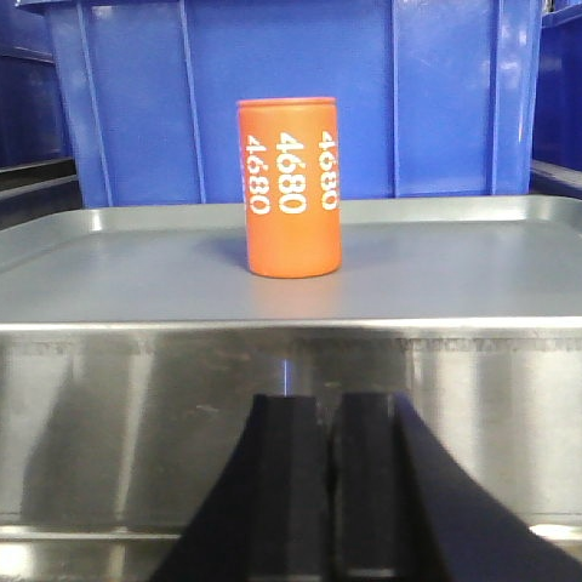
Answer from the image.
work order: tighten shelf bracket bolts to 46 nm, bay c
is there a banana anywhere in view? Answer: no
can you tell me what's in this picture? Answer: an orange cylinder with white numbers printed on it stands on a grey metal surface, with blue plastic containers behind it and dark gripper fingers at the bottom.
How far am I from the point at (289, 188), measured at the fingertips in cm? Tell me briefly. Answer: Around 16.2 centimeters to the point at (289, 188).
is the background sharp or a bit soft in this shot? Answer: a bit soft
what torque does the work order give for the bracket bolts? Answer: 46 nm
